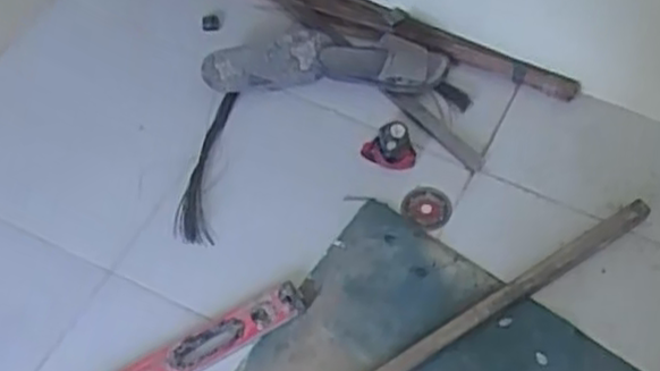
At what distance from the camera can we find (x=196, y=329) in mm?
1439

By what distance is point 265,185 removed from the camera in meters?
1.607

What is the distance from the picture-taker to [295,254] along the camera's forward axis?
1543 mm

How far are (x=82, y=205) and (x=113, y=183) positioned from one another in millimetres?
79

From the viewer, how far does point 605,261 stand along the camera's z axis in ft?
4.932

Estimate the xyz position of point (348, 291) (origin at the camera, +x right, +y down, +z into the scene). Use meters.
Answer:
(0.034, 0.192, 1.498)

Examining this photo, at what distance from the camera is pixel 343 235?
1568 mm

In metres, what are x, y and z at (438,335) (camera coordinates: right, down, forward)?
(0.182, 0.252, 1.374)

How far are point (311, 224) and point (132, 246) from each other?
32.9 centimetres

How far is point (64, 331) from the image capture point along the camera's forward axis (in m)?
1.488

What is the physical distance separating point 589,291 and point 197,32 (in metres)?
0.998

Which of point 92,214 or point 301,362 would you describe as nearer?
point 301,362

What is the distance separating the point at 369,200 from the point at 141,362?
514 millimetres

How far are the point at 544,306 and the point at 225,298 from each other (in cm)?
57.3

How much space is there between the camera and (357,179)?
5.341 feet

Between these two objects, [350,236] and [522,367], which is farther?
[350,236]

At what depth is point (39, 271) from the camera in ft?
5.119

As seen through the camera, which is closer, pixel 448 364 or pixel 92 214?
pixel 448 364

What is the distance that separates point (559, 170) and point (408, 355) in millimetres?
495

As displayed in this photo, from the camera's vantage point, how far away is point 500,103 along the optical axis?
5.514ft

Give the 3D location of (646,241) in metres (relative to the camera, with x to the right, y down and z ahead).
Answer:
(0.601, 0.104, 1.524)
